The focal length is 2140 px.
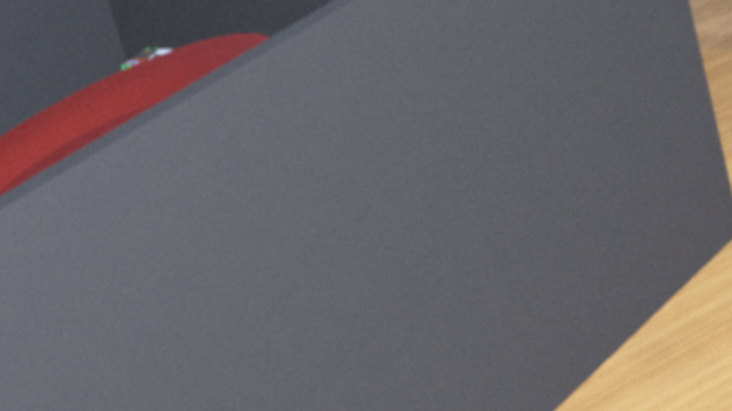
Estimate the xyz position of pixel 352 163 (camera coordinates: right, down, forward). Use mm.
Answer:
(-5, -17, 860)

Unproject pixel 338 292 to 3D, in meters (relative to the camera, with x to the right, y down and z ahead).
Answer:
(-0.011, 0.035, 0.853)

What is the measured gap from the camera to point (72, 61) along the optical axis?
1.273 metres

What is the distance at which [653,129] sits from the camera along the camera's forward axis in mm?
1044

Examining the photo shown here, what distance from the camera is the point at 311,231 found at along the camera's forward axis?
840mm

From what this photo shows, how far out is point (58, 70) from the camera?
1264 mm

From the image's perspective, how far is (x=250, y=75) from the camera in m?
0.812

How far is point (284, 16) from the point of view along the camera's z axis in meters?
1.219

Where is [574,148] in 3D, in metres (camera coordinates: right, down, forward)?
(0.097, -0.026, 0.989)

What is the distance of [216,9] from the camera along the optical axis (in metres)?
1.247

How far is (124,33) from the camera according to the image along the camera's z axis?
130.0 centimetres

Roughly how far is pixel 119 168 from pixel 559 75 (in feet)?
0.939

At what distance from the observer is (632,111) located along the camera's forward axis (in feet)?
3.377
